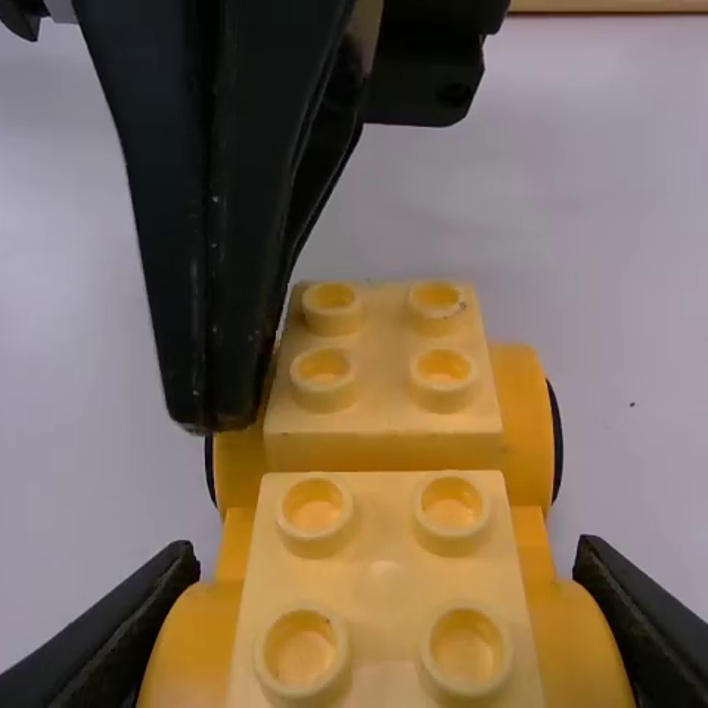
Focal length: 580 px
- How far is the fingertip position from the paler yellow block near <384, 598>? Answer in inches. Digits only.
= 1.2
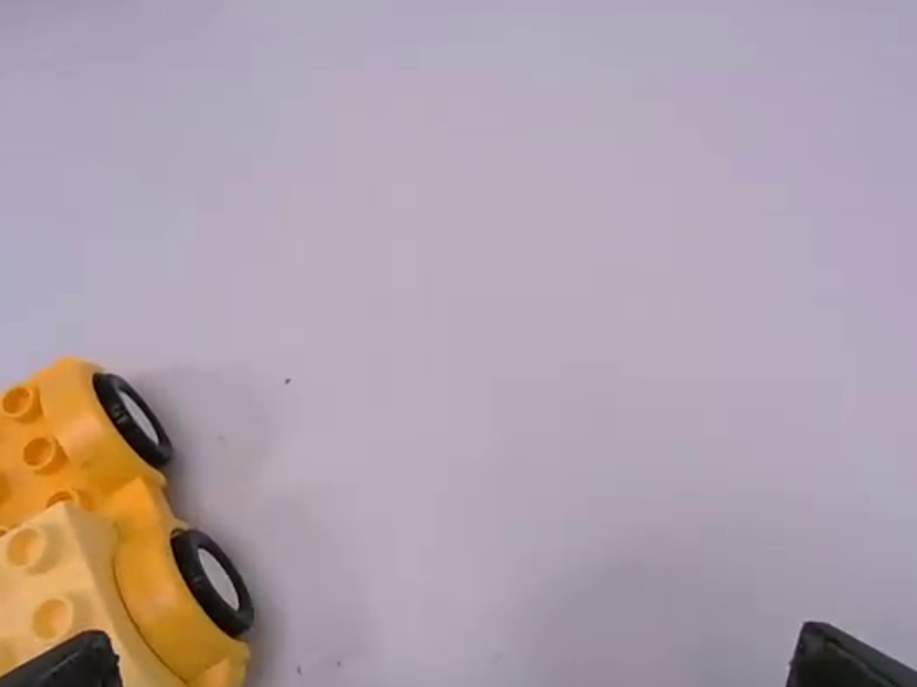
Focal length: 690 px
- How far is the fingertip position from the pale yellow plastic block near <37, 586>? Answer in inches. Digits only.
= 3.5
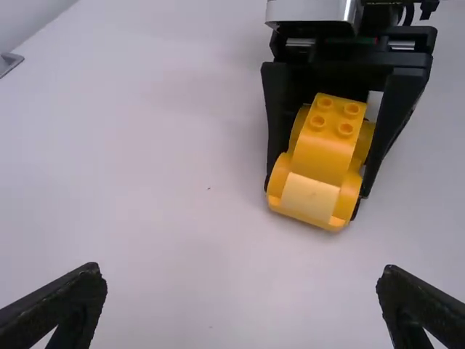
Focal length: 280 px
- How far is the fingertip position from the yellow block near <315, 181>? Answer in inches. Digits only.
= 3.8
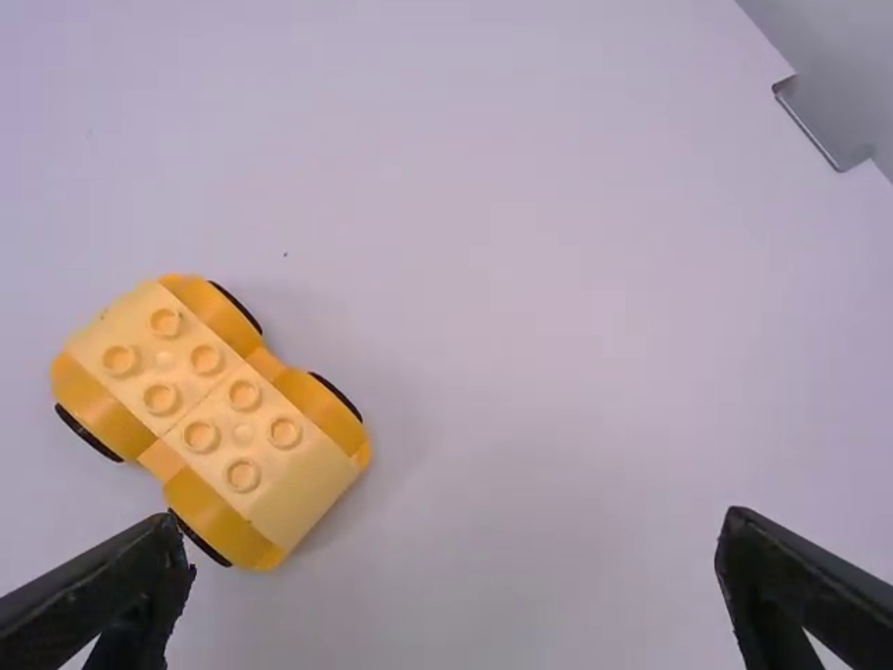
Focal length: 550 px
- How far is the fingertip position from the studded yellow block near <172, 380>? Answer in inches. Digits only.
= 4.0
